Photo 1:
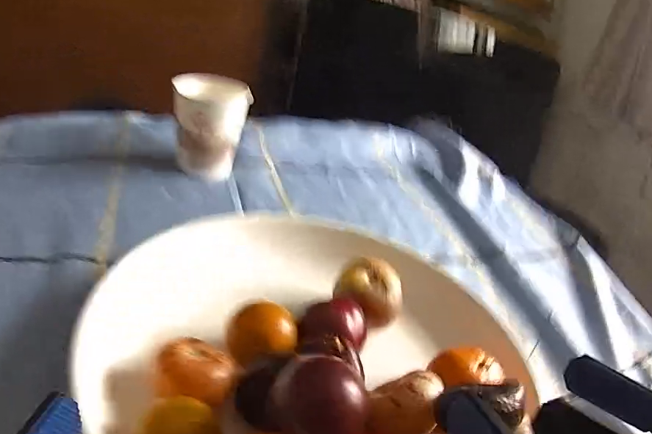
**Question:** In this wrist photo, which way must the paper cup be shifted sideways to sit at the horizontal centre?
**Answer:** right

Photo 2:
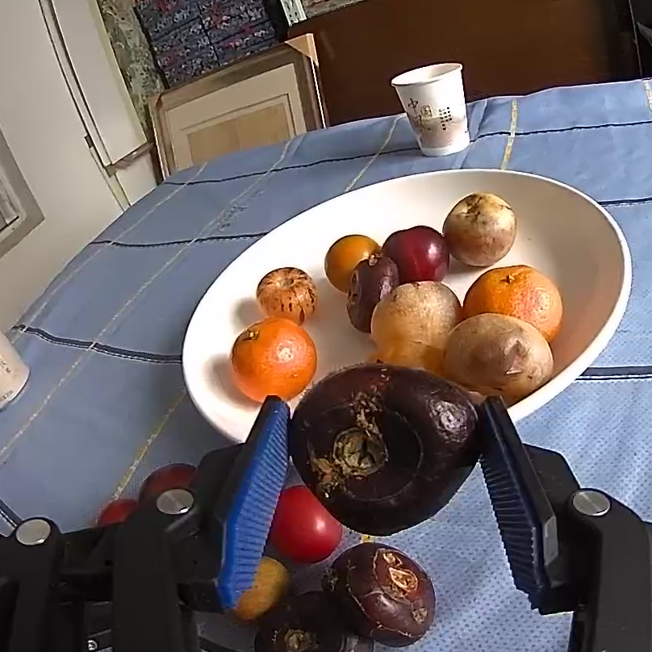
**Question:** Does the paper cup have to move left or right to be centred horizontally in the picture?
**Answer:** left

